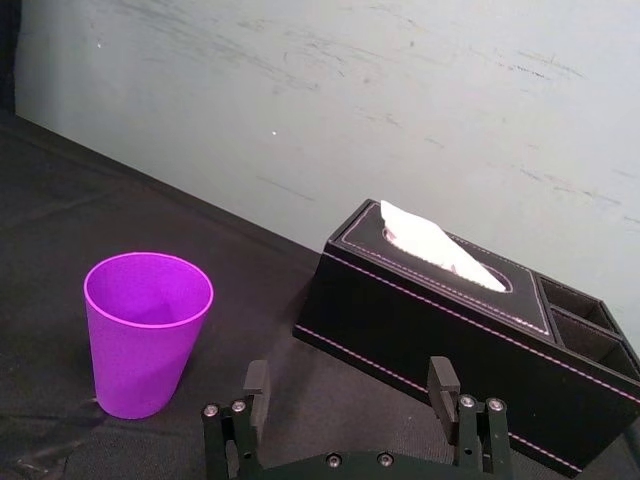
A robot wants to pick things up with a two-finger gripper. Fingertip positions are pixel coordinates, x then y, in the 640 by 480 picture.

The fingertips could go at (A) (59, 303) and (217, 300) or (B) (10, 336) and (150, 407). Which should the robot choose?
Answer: A

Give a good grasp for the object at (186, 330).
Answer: [[59, 323], [223, 330]]

